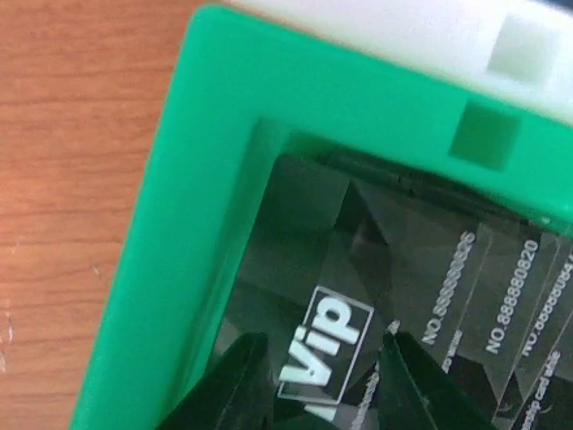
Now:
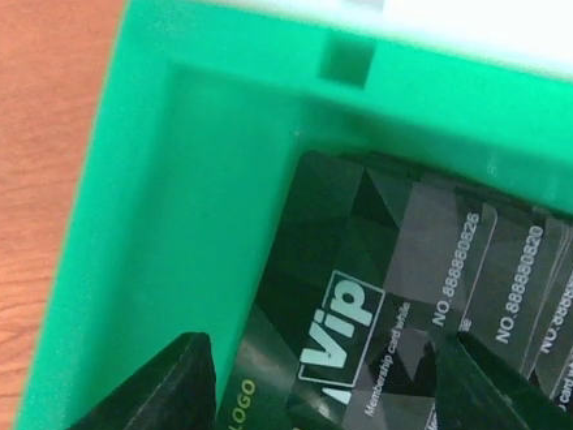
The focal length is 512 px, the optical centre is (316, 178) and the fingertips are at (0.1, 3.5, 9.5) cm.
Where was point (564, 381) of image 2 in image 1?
[540, 380]
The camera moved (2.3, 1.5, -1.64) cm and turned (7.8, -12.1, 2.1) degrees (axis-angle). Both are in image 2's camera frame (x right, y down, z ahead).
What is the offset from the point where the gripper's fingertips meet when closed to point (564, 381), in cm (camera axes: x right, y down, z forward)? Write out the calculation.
In image 1: (540, 380)
Lens distortion: small
With the camera's turn undone = (540, 380) rotated by (-7.8, 12.1, -2.1) degrees = (719, 488)
Parallax in x = 719 - 564 = 155 px
Pixels from centre = 719 - 316 = 403 px
Depth = (focal length · move right - pixels from centre · move ahead) / parallax = (512 · 2.3 - 403 · (-1.64)) / 155 = (1177.6 - (-660.92)) / 155 = 1838.52 / 155 = 11.9 cm
Right of the camera ≈ 5.9 cm
Down from the camera ≈ 4.8 cm
Offset = (right, down, depth) - fingertips = (5.9, 4.8, 11.9) - (0.1, 3.5, 9.5) = (5.8, 1.3, 2.4) cm
If I closed now, would that point be between the fingertips? no
